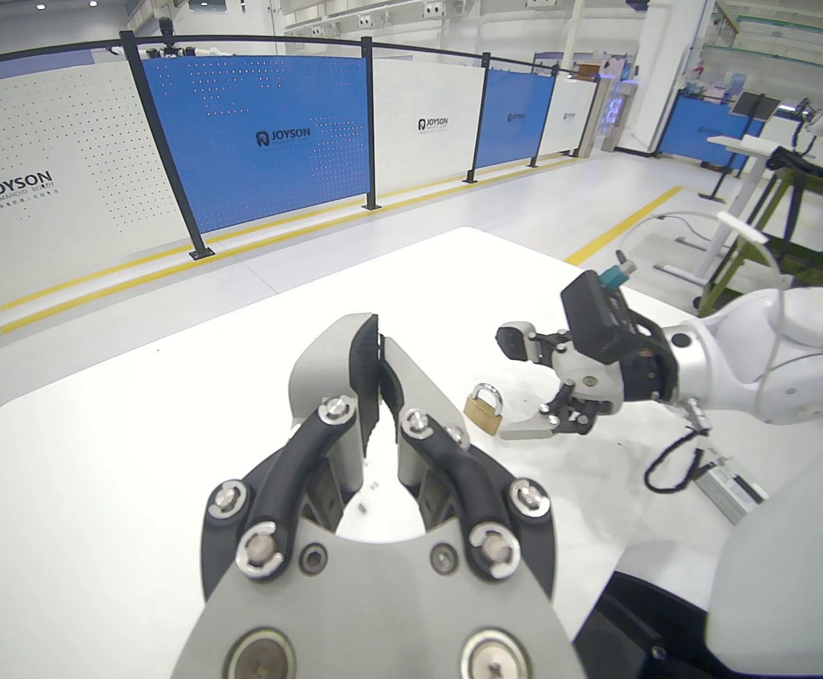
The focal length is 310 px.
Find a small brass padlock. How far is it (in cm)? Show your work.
Location: (487, 416)
Opposite edges: (469, 395), (502, 417)
Apparent span = √((502 - 469)² + (417 - 395)²) = 40 px
Physical span ≈ 4.3 cm
Depth = focal length × physical span / apparent span = 310 × 4.3 / 40 = 33.3 cm
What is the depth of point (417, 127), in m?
2.665
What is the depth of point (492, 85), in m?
2.948
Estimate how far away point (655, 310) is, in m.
0.541
